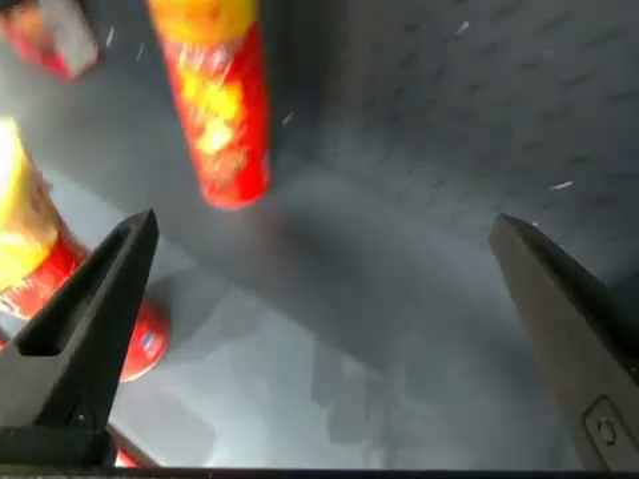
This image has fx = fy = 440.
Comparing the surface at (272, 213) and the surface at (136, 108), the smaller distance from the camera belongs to the surface at (272, 213).
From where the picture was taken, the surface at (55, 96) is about 51.6 cm away.
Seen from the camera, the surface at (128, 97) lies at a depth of 51.2 cm.
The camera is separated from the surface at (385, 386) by 33.4 cm.
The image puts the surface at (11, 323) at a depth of 35.2 cm.
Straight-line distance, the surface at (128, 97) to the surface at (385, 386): 43.7 cm.
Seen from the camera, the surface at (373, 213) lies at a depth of 41.8 cm.
